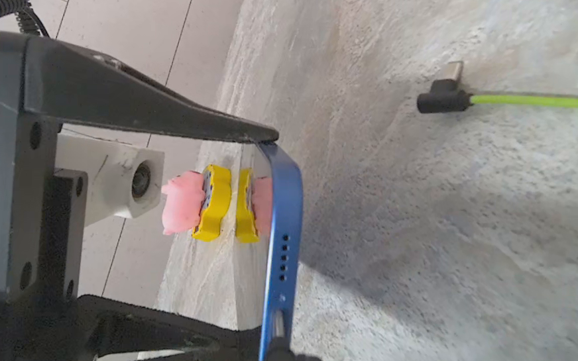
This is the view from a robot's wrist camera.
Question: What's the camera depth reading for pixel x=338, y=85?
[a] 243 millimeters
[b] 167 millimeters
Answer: a

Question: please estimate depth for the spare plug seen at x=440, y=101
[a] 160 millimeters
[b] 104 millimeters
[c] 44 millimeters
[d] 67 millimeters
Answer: a

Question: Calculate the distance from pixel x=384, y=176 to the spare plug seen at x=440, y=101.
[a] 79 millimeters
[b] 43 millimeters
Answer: b

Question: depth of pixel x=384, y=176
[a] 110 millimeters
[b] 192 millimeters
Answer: b

